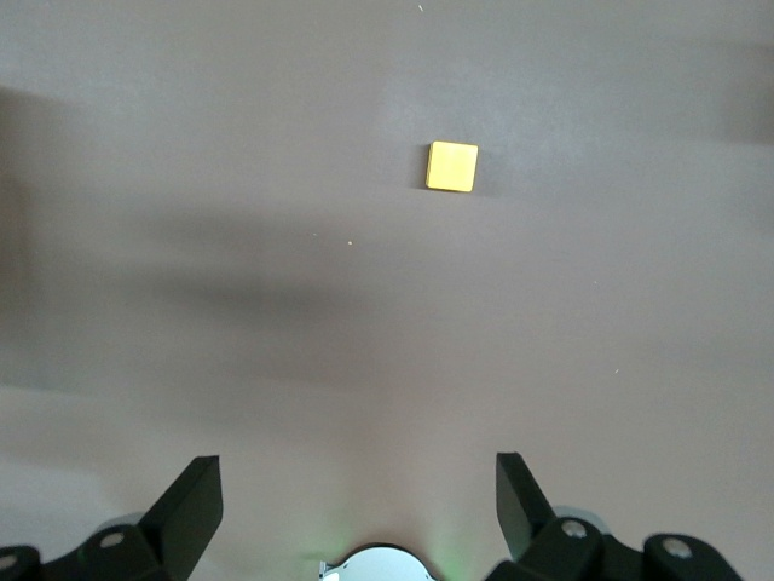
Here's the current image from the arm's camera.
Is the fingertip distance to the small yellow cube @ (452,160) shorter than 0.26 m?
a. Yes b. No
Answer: b. No
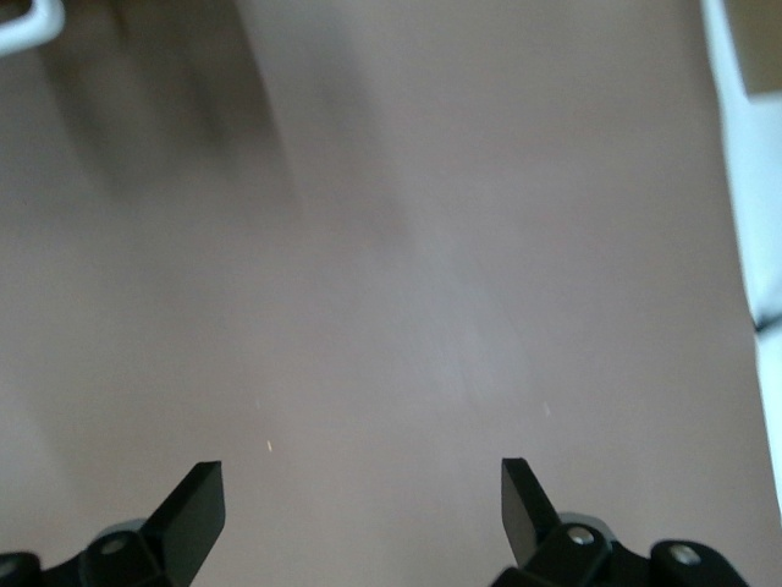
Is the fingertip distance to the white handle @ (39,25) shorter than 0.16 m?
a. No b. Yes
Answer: a. No
